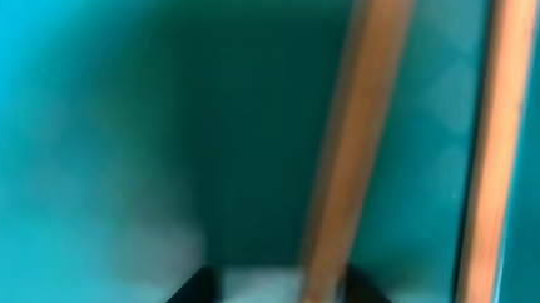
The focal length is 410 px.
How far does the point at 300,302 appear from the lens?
0.316 feet

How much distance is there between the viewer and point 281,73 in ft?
0.28

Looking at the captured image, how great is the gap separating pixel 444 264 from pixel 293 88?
56mm

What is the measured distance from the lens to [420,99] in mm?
85

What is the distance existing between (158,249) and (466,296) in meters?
0.08

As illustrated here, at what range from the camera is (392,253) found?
3.74 inches

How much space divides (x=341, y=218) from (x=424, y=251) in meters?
0.02

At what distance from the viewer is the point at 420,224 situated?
0.306 feet

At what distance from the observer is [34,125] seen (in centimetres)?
9.0

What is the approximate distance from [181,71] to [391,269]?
0.07 m

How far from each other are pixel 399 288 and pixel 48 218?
0.08 meters

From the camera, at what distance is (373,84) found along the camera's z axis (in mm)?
84

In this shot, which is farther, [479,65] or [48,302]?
[48,302]

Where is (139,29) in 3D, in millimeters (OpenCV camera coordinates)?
(-27, -25, 83)

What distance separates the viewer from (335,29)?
0.08 metres

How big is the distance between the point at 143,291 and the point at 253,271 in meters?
0.03

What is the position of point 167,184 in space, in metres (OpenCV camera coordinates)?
(-0.023, 0.007, 0.092)

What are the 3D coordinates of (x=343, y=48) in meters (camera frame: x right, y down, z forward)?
(0.015, -0.021, 0.083)

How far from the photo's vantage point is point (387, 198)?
0.09 meters
